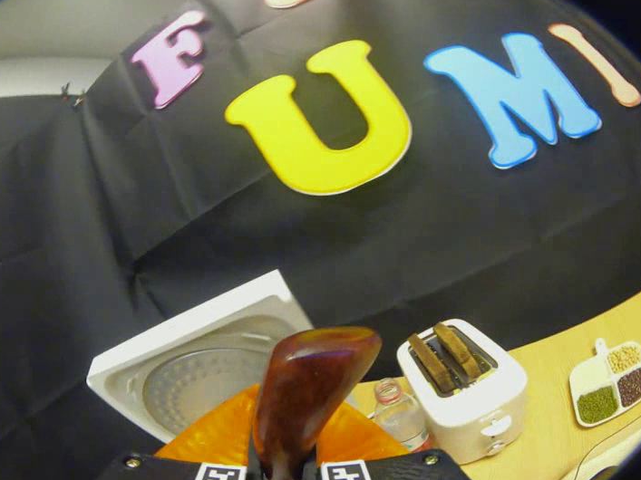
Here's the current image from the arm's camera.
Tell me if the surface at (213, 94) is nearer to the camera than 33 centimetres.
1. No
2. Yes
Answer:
1. No
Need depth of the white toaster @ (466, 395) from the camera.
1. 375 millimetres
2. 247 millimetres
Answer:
2. 247 millimetres
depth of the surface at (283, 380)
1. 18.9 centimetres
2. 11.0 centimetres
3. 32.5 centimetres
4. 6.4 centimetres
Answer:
4. 6.4 centimetres
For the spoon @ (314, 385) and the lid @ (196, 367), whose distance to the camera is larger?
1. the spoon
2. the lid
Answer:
2. the lid
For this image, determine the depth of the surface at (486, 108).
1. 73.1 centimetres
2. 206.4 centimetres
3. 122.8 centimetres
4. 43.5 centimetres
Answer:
4. 43.5 centimetres
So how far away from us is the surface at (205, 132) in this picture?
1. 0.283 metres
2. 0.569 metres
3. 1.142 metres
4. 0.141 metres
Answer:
2. 0.569 metres
